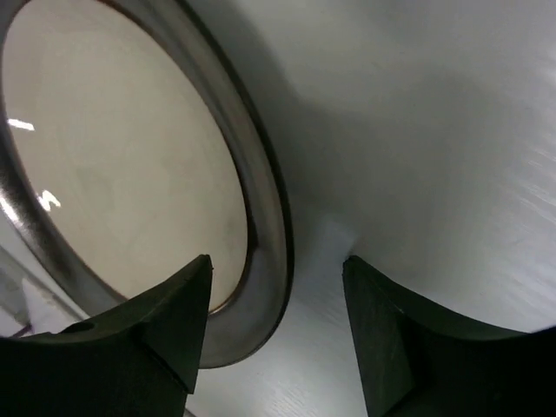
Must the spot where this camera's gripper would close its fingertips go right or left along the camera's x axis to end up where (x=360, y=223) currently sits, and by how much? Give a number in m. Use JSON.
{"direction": "right", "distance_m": 0.033}

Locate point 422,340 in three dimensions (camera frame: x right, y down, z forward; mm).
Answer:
(28, 26, 69)

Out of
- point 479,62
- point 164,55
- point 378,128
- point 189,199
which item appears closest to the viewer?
point 479,62

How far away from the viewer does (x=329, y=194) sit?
0.454 ft

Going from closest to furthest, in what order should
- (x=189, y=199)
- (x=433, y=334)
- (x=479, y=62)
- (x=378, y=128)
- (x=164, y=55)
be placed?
(x=433, y=334)
(x=479, y=62)
(x=378, y=128)
(x=164, y=55)
(x=189, y=199)

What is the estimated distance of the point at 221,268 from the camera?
0.17 m

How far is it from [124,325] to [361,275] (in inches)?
3.01

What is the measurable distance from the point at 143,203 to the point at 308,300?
0.10 metres

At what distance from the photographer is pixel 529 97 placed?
0.308 feet

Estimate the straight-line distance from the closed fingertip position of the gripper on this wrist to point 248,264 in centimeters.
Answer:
1.9

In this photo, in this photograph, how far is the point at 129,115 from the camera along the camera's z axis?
0.17m

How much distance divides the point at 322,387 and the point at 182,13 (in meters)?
0.20

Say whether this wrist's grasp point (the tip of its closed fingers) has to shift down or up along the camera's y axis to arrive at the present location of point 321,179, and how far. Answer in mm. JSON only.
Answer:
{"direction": "up", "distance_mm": 35}

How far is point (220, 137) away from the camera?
0.14 m

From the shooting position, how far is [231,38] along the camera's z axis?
0.427ft

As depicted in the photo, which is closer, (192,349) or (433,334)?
(433,334)

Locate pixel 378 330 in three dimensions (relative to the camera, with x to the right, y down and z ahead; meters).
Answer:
(0.028, 0.035, 0.100)

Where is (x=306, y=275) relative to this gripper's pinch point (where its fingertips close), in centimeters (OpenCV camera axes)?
(1.3, 0.9, 1.5)

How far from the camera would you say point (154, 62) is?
143mm

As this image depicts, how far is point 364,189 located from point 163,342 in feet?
0.28

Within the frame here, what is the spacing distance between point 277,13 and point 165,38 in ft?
0.15

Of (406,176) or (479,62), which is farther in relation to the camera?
(406,176)

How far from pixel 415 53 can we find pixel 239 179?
7.9cm

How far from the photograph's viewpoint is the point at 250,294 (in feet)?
0.54

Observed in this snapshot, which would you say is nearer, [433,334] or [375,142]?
[433,334]

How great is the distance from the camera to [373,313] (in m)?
0.10

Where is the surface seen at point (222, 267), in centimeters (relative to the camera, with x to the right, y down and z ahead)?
(-3.1, 2.8, 17.4)
